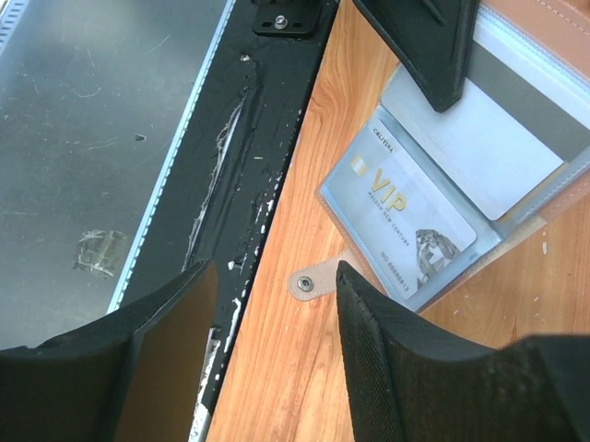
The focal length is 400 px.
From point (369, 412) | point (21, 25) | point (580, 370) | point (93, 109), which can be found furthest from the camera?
point (21, 25)

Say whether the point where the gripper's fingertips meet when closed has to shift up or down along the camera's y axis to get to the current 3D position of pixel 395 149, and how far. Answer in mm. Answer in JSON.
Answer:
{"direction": "up", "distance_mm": 56}

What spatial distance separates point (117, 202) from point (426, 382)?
407mm

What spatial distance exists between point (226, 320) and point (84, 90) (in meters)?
0.339

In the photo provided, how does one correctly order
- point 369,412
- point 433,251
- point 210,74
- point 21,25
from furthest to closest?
point 21,25
point 210,74
point 433,251
point 369,412

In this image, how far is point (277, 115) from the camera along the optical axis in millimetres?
386

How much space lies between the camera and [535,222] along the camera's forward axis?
161mm

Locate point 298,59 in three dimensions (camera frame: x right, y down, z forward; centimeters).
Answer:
(0.3, -16.4, 40.0)

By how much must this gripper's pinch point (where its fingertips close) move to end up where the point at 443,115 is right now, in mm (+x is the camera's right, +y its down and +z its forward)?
(77, -67, 33)

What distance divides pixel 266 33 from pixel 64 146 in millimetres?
263

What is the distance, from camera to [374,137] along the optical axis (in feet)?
0.714

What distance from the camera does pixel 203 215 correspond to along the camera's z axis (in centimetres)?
37.0

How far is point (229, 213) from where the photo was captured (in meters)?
0.368

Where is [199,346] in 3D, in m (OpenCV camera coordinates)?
(-0.029, 0.038, 0.120)

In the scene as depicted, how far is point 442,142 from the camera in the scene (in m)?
0.183

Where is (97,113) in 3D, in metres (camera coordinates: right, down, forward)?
(-0.229, -0.124, 0.451)

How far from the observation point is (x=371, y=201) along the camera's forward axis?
221 mm

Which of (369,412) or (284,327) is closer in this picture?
(369,412)

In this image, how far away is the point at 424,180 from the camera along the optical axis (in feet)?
0.640

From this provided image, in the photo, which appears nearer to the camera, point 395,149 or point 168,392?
point 168,392

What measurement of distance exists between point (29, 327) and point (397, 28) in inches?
16.49

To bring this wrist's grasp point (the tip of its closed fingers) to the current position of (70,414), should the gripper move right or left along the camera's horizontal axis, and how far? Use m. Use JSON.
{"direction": "left", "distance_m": 0.023}

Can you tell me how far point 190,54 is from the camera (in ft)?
1.446

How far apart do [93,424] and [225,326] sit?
28.3 centimetres

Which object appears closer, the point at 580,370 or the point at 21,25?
the point at 580,370

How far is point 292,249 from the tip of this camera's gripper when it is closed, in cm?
19.2

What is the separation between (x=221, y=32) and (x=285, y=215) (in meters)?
0.234
